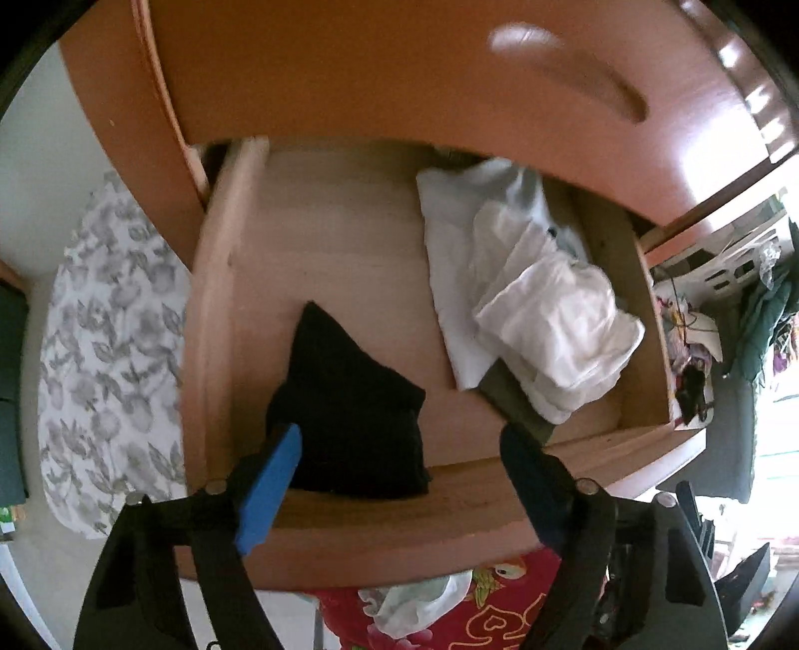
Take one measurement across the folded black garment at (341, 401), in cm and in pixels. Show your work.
Real size ~ 9.1 cm
Opposite edges: (275, 391), (419, 413)
Size in the image = sqrt((419 - 275)**2 + (413 - 391)**2) = 146 px
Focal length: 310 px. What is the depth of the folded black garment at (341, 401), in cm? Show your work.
Distance = focal length * real size / size in the image = 310 * 9.1 / 146 = 19.3 cm
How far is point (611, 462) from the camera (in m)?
0.147
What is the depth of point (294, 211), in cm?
21.5
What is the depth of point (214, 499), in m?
0.066
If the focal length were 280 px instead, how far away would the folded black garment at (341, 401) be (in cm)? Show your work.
Distance = focal length * real size / size in the image = 280 * 9.1 / 146 = 17.5 cm
